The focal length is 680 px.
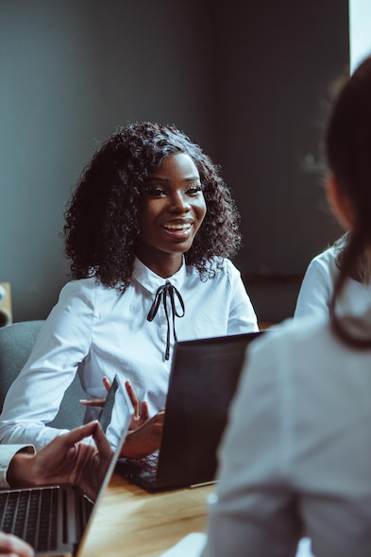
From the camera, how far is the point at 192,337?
1.75 meters

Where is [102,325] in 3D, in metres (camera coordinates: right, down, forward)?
(-0.20, 0.11, 1.66)

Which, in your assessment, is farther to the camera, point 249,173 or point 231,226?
point 249,173

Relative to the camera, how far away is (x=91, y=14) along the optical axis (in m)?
3.69

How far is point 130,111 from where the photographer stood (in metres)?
3.82

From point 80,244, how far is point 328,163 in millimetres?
1315

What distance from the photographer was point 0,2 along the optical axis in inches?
135

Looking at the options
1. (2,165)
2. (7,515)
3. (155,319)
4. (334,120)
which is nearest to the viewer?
(334,120)

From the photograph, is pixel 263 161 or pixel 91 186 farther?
pixel 263 161

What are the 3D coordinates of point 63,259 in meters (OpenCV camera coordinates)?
(-0.65, -0.10, 3.66)

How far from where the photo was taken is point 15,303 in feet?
11.5

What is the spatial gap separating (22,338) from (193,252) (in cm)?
52

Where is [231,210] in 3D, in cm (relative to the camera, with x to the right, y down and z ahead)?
(14, -20, 202)

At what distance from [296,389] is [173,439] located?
58 cm

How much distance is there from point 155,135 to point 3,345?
68cm

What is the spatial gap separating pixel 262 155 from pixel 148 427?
2774 millimetres

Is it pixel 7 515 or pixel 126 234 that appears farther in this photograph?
pixel 126 234

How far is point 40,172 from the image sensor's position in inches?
140

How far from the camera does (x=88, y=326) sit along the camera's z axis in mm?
1645

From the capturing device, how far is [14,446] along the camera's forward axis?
1.22 metres

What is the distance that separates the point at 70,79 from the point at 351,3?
1485 millimetres

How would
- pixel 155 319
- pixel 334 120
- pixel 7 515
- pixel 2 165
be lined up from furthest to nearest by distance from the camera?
1. pixel 2 165
2. pixel 155 319
3. pixel 7 515
4. pixel 334 120

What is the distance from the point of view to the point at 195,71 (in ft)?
13.3
